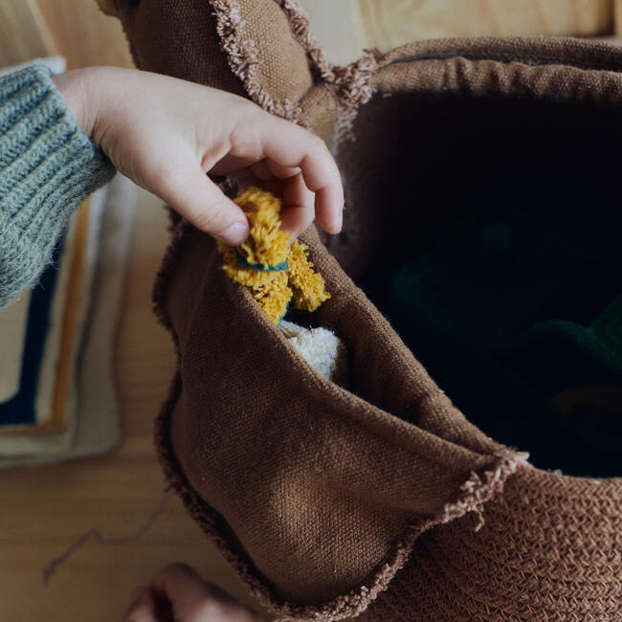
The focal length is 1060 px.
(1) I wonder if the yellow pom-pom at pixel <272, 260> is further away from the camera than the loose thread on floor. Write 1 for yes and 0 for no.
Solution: 0
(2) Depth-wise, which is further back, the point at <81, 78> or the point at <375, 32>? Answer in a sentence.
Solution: That's the point at <375, 32>.
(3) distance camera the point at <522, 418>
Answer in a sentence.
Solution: It's about 18.7 in away.
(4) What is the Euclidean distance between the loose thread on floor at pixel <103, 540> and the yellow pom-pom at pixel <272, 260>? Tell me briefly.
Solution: 8.3 in
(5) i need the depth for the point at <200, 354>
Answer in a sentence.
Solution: Its depth is about 15.5 in.
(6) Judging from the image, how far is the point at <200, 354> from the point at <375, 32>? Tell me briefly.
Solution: About 11.6 in.
